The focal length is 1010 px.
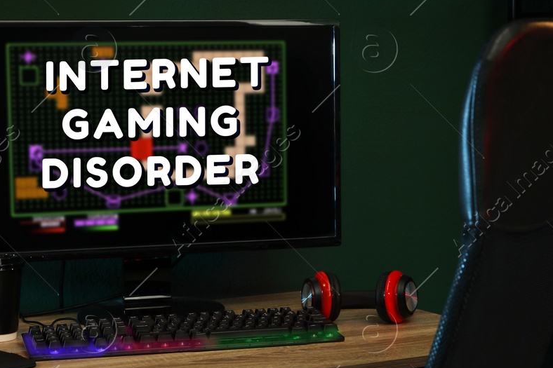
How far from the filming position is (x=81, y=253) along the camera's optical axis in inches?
73.1

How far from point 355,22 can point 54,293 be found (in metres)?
0.91

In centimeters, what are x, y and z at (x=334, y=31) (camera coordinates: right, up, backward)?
(11, 30, -199)

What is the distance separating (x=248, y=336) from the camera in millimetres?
1690

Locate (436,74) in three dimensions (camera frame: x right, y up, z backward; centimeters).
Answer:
(38, 26, -244)

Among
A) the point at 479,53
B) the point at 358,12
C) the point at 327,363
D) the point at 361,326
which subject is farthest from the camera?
the point at 358,12

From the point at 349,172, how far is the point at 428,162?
0.22 metres

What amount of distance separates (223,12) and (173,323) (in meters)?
0.79

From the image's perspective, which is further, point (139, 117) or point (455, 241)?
point (455, 241)

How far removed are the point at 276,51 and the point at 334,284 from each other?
1.54ft

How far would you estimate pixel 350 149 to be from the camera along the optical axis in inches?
91.9

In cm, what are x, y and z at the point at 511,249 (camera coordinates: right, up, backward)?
(22, -6, -94)

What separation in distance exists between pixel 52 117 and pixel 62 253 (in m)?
0.25

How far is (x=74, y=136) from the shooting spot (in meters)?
1.84

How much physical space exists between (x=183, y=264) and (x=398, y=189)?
0.57 meters

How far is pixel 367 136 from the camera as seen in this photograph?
7.73ft

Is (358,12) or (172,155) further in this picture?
(358,12)

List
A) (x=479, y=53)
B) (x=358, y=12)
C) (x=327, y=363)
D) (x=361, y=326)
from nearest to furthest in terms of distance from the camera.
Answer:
(x=479, y=53) < (x=327, y=363) < (x=361, y=326) < (x=358, y=12)

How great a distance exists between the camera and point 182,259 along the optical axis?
217 centimetres

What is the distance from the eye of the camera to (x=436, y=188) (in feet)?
8.05

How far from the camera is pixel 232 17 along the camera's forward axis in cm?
220

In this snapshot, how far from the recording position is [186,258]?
85.8 inches
